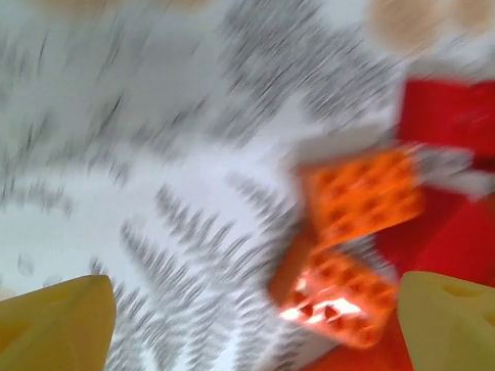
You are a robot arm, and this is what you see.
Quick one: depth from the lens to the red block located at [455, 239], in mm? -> About 167 mm from the camera.
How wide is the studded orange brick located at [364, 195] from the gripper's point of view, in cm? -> Maybe 3.3 cm.
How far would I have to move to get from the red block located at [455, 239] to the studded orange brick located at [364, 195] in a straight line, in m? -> 0.043 m or so.
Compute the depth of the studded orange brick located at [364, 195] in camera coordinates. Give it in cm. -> 16.6 cm, roughly.
